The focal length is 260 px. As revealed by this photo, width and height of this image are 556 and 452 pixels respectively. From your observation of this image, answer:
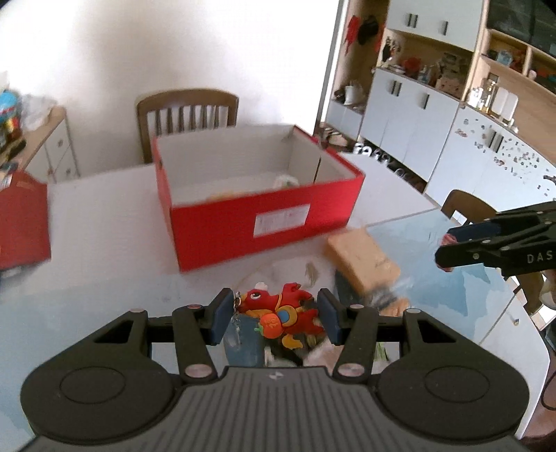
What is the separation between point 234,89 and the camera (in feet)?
3.52

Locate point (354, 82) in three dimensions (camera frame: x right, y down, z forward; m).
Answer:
(0.943, -1.734, 2.581)

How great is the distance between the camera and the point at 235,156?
47.4 cm

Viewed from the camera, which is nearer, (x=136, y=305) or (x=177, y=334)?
(x=177, y=334)

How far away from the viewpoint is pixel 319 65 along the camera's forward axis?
1130mm

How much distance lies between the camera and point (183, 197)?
0.44m

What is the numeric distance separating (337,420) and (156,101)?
1.17 meters

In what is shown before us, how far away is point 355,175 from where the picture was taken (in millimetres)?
377

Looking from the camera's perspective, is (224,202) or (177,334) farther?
(224,202)

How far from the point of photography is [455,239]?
0.542 feet

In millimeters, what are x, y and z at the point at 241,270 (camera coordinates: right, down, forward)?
(-42, 52, 339)

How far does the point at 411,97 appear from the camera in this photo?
72.54 inches

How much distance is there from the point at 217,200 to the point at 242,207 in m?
0.03

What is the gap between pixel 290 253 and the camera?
1.227 feet

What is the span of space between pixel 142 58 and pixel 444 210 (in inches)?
48.96

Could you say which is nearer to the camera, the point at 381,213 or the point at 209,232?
the point at 209,232

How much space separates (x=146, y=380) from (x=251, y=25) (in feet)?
4.08

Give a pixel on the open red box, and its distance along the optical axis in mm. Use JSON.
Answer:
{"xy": [264, 223], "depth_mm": 326}

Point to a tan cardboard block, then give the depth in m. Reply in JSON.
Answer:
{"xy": [361, 264], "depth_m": 0.341}
